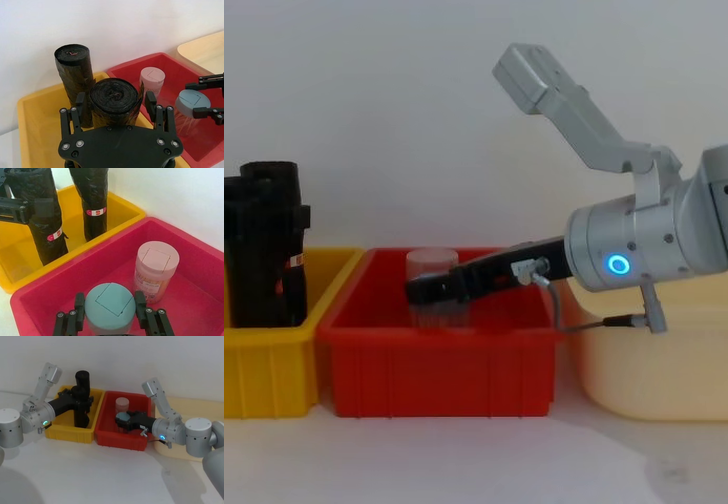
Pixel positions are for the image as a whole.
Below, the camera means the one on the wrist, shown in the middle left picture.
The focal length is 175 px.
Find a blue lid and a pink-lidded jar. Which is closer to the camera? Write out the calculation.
Blue lid: pixel (108, 305), depth: about 15.2 cm
Pink-lidded jar: pixel (155, 268), depth: about 19.4 cm
Depths: 15.2 < 19.4
Closer: blue lid
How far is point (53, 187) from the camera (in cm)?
20.3
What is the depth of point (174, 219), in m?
0.26
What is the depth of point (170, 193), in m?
0.25
